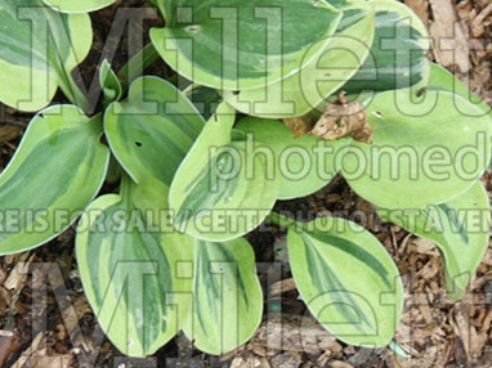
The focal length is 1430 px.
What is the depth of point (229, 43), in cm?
42.3
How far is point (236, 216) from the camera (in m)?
0.43
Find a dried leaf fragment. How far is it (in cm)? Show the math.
Position in the image: (343, 121)
Opposite edges: (314, 124), (367, 122)
Apparent size = √((367 - 314)² + (124 - 122)²) = 53 px
Physical size ≈ 1.6 cm
Distance = focal length · physical size / apparent size = 1430 · 1.6 / 53 = 43.2 cm
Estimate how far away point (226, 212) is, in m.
0.43
